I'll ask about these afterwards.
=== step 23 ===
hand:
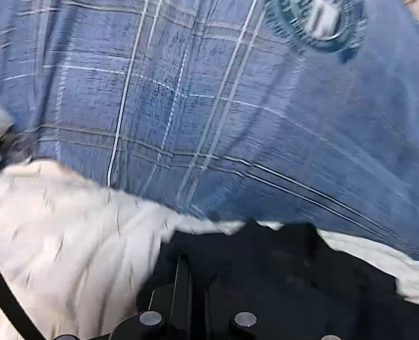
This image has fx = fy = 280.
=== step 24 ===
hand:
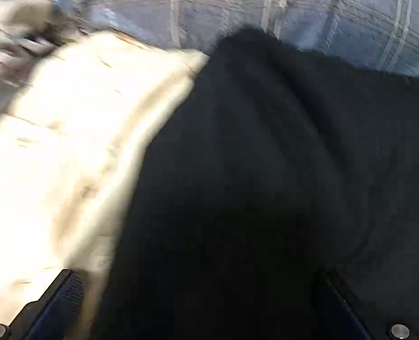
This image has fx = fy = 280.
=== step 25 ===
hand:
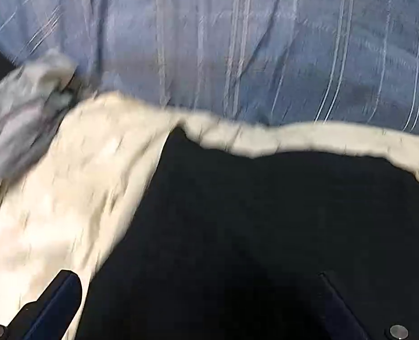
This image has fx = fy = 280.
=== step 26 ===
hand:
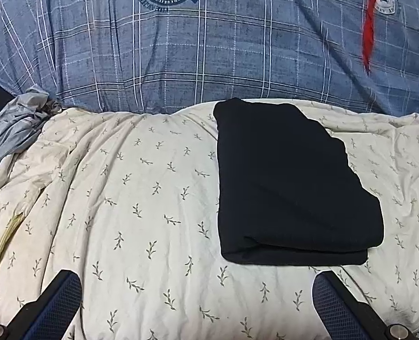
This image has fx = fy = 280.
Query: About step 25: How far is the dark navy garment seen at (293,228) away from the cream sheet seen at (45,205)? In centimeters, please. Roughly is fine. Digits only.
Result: 22
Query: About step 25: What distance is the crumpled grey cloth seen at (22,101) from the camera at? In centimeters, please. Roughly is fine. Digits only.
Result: 28
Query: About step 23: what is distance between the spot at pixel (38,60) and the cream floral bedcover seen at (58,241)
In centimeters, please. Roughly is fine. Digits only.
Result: 21
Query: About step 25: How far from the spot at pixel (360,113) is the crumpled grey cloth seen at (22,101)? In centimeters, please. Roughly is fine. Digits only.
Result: 45
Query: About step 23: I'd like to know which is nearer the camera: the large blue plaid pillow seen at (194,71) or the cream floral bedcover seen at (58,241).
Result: cream floral bedcover
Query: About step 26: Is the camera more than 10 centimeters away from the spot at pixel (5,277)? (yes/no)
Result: Yes
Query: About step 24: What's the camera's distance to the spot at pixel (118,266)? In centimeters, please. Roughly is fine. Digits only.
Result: 11
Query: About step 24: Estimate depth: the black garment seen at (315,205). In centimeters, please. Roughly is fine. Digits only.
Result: 12
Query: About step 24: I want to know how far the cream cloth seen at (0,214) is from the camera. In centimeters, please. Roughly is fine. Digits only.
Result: 11
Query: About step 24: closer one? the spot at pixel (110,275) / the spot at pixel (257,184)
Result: spot at pixel (110,275)
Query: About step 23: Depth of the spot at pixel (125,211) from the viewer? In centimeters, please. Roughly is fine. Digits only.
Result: 32
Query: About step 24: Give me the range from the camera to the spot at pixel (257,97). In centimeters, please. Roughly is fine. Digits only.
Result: 16
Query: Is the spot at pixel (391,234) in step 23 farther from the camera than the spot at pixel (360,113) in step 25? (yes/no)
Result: Yes
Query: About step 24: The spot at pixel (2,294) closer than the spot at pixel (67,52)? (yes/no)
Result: Yes
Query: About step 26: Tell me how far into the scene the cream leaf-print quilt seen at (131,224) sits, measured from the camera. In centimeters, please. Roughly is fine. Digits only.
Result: 38
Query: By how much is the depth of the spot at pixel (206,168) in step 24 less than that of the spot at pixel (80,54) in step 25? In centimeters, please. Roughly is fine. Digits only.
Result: 21
